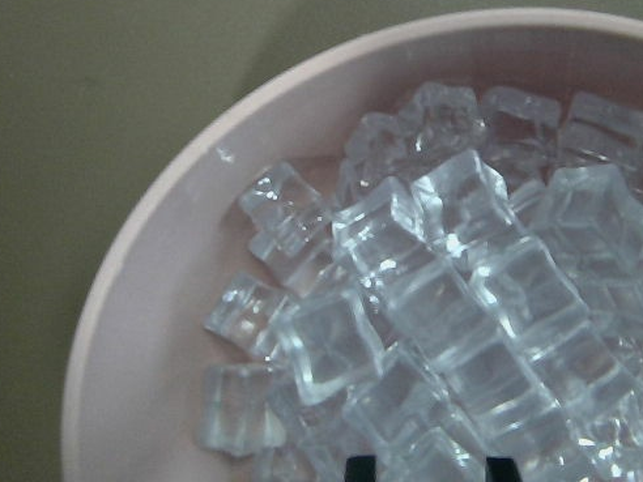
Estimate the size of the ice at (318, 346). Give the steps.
Real size: about 2.4 cm
Edges: (290, 361), (369, 322)
Size in pixels = sqrt((369 - 290)^2 + (361 - 322)^2) = 88 px
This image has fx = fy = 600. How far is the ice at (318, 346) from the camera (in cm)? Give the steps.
Depth = focal length * real size / size in pixels = 600 * 2.4 / 88 = 16.4 cm
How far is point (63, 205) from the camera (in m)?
0.227
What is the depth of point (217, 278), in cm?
18.1
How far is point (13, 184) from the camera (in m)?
0.227
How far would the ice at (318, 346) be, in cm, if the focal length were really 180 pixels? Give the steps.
Depth = focal length * real size / size in pixels = 180 * 2.4 / 88 = 4.9 cm
